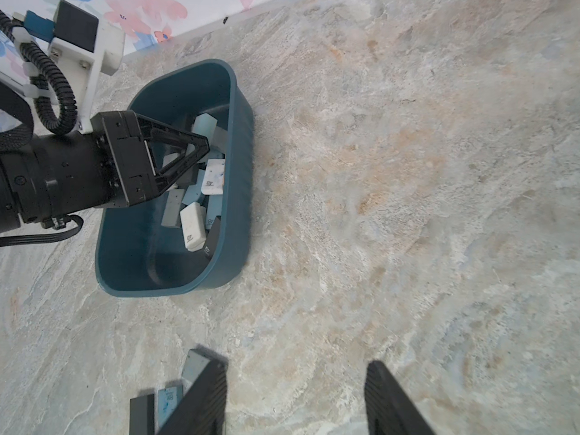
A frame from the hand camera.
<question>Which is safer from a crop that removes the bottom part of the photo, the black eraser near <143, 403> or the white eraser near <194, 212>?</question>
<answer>The white eraser</answer>
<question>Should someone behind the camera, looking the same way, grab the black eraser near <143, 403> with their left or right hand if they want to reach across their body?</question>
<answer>Right</answer>
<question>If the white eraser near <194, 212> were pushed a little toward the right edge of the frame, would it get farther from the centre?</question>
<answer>No</answer>
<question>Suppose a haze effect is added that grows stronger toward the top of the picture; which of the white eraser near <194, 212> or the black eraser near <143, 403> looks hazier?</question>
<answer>The white eraser</answer>
